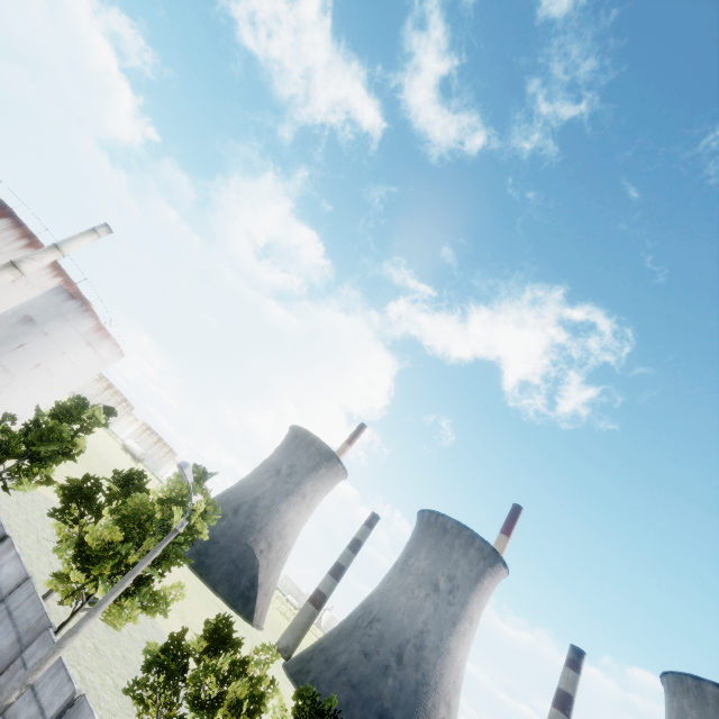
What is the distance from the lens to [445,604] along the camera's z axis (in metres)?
74.8

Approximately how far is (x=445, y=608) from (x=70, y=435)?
254 ft

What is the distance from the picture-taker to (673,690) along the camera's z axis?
6662 cm

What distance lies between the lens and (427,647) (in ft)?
227

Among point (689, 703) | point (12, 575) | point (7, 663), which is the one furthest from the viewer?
point (689, 703)

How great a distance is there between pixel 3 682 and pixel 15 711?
1210mm

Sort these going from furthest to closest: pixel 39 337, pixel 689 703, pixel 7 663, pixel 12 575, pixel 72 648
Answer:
pixel 689 703
pixel 39 337
pixel 72 648
pixel 12 575
pixel 7 663

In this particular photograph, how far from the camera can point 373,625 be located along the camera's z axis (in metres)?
72.8

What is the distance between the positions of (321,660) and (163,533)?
70103 mm

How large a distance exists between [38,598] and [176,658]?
587 cm

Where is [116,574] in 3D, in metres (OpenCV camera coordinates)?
(-10.38, 9.18, 15.34)

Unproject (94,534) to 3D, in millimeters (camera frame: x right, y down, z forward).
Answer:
(-11068, 7308, 15039)

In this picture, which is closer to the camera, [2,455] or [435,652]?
[2,455]

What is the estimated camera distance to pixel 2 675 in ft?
39.7

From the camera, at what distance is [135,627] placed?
1220 inches

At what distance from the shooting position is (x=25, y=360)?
4522 cm

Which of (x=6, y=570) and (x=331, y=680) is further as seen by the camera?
(x=331, y=680)

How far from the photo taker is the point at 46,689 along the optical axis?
1158 cm

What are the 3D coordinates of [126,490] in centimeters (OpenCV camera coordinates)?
(-1407, 790, 2170)

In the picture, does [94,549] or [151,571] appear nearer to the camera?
[94,549]

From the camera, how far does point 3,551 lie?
15.6m

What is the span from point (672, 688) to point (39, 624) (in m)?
102

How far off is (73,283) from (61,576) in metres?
81.9
